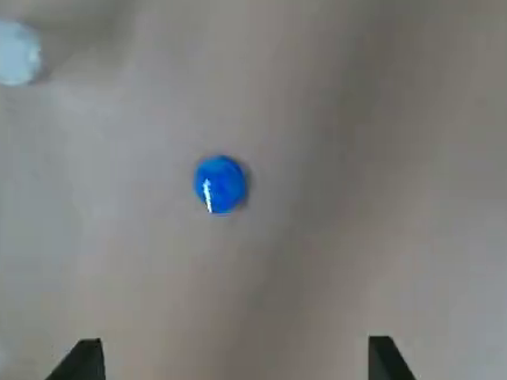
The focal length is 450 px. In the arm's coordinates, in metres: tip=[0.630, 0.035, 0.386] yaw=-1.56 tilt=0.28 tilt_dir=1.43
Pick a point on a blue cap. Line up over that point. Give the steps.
Blue cap: pixel (221, 183)
Spot straight below the gripper: (347, 207)
Gap right in the image ≈ -0.141 m
Gap up in the image ≈ 0.028 m
Image right, in the arm's axes = (cos(yaw), sin(yaw)) = (cos(-1.56), sin(-1.56)) = (0.011, -1.000)
Image up, in the arm's axes = (-sin(yaw), cos(yaw)) = (1.000, 0.011)
Move = gap right × image right + gap up × image up = -0.141 × (0.011, -1.000) + 0.028 × (1.000, 0.011) = (0.026, 0.141) m
Target = tip + move = (0.630, 0.035) + (0.026, 0.141) = (0.656, 0.176) m
Distance to move = √(0.026² + 0.141²) = 0.143 m
Lined up to begin with (within 0.02 m)? 0.143 ≥ 0.02, so no
